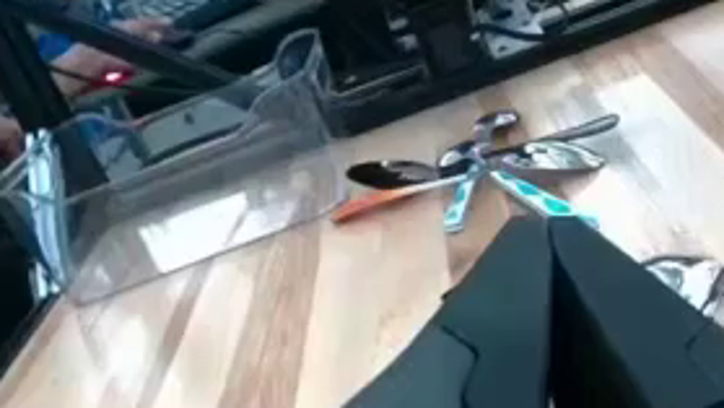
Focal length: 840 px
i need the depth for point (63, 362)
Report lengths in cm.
Its depth is about 54.7cm.
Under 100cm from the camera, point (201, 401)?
yes
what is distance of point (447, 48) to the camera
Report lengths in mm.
Close to 716mm.
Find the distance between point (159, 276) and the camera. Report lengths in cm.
Somewhere near 60.1cm.
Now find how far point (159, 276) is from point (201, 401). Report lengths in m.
Just about 0.174m.
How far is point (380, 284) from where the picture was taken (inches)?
I'd say 18.5in.
